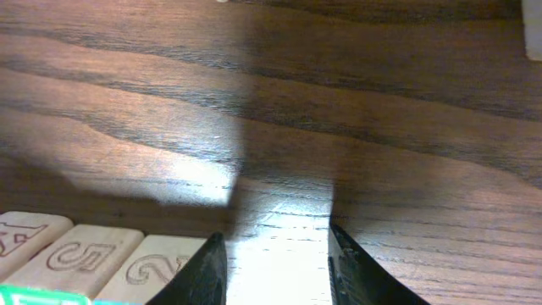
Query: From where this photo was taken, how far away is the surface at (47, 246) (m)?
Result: Roughly 0.099 m.
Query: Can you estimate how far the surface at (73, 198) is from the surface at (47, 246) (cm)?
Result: Roughly 1.8 cm.
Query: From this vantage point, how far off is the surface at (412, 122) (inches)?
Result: Roughly 3.1 in.
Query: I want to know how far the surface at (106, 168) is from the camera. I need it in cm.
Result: Roughly 9.8 cm.
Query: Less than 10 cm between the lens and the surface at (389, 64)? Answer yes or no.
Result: Yes.
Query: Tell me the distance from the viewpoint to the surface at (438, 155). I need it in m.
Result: Roughly 0.081 m.
